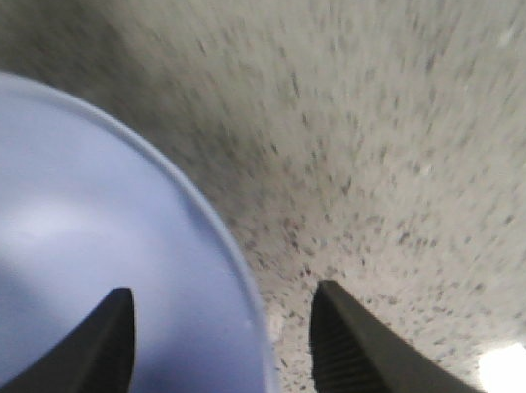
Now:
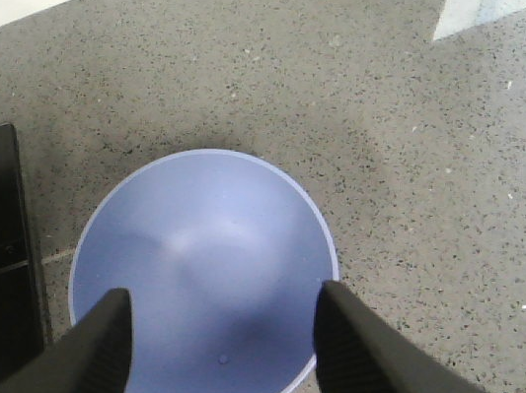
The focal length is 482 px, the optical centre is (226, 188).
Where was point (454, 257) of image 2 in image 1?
[509, 220]
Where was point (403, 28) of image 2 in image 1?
out of view
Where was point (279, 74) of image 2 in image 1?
out of view
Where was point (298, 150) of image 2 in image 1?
[204, 24]
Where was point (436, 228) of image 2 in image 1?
[476, 164]
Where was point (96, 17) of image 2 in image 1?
out of view
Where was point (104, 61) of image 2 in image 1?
out of view
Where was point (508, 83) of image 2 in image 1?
out of view
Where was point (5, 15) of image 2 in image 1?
out of view
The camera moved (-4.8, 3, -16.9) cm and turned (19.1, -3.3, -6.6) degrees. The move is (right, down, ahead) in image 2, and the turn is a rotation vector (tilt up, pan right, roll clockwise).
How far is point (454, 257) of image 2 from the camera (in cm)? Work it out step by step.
Same point in image 1: (509, 220)
Lens distortion: small
Corrected for the turn = (509, 220) rotated by (-19.1, 3.3, 6.6) degrees = (562, 437)
Parallax in y = 437 - 257 = 180 px
Pixels from centre = 437 - 188 = 249 px
Depth = (focal length * move down - pixels from centre * move ahead) / parallax = (482 * 3 - 249 * (-16.9)) / 180 = (1446 - (-4208.1)) / 180 = 5654.1 / 180 = 31.4 cm
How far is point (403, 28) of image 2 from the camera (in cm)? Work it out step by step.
Same point in image 1: out of view, so can't triangulate
Depth ≈ 38.1 cm
